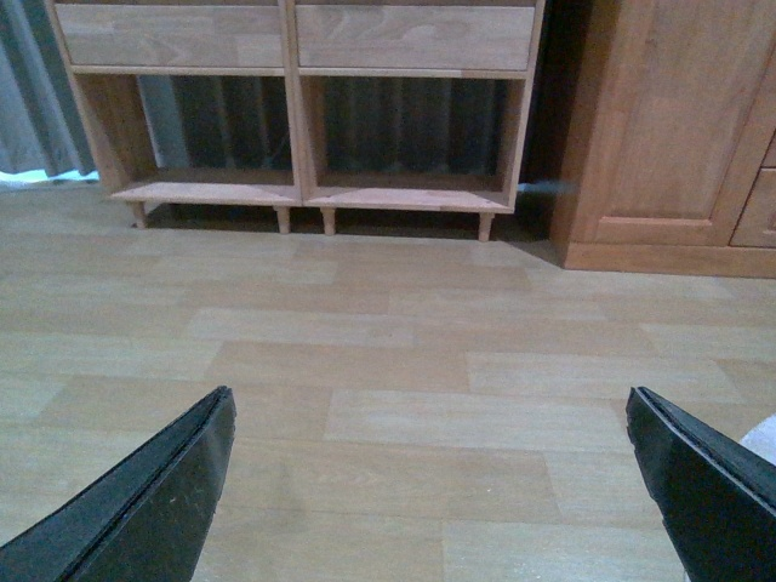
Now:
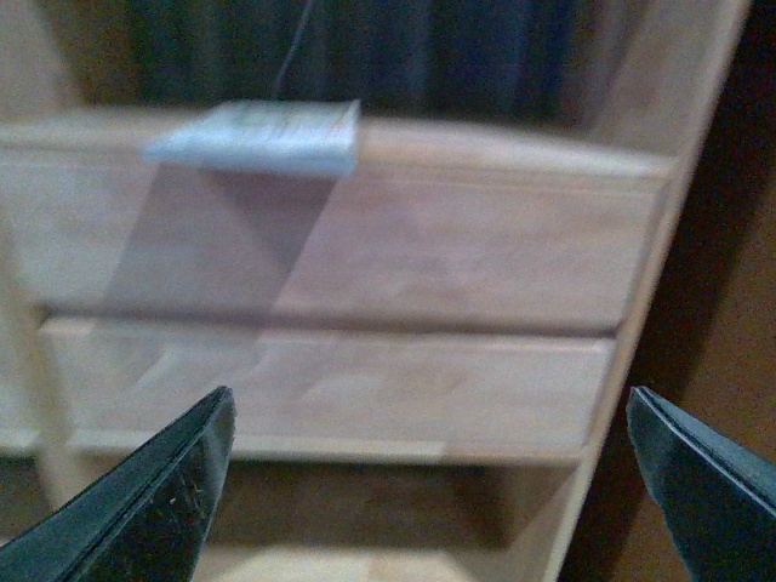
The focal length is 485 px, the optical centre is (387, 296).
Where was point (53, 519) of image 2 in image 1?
on the gripper
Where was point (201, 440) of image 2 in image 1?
on the gripper
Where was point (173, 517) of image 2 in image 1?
on the gripper
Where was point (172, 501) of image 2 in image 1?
on the gripper
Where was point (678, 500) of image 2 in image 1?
on the gripper
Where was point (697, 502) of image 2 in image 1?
on the gripper
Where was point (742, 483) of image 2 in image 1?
on the gripper
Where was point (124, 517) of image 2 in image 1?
on the gripper
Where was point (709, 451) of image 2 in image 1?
on the gripper
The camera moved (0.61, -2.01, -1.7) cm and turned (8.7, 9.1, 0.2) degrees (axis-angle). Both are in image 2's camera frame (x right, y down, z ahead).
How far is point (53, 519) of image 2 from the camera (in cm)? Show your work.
Same point in image 1: it moves with the camera, so can't triangulate
Depth by eye ≈ 6.5 cm
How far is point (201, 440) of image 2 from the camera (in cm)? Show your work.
Same point in image 1: it moves with the camera, so can't triangulate
Depth by eye ≈ 8.5 cm
